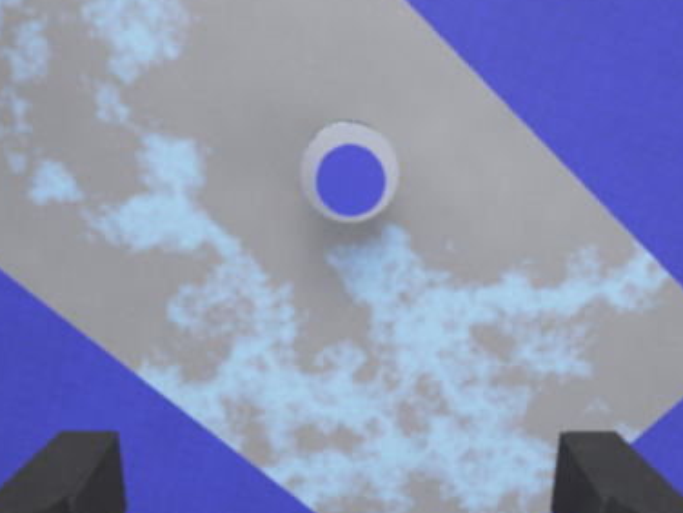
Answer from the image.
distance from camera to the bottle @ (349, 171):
11 inches
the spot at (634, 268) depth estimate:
16 inches
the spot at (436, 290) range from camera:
16 inches
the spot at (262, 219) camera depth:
15 inches
